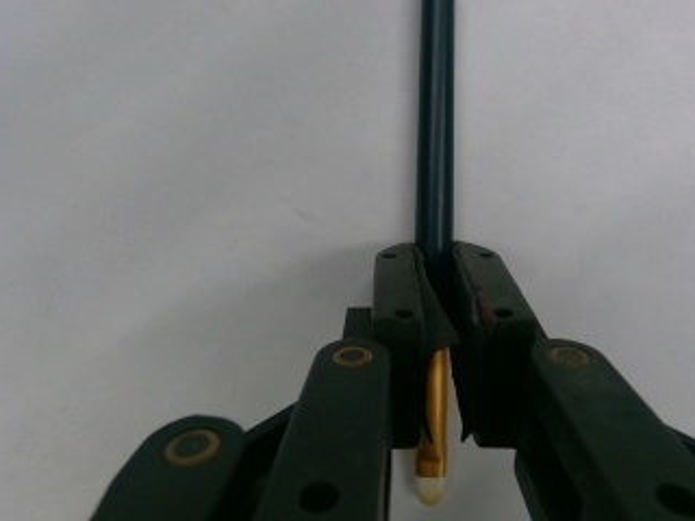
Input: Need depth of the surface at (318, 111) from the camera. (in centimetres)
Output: 9.8
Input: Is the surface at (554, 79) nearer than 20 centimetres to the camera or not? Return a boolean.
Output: True
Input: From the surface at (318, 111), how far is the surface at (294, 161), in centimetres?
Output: 1.1
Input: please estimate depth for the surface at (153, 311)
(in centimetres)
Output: 10.8
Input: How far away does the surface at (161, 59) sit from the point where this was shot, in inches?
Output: 3.9
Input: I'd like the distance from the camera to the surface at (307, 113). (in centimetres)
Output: 9.9
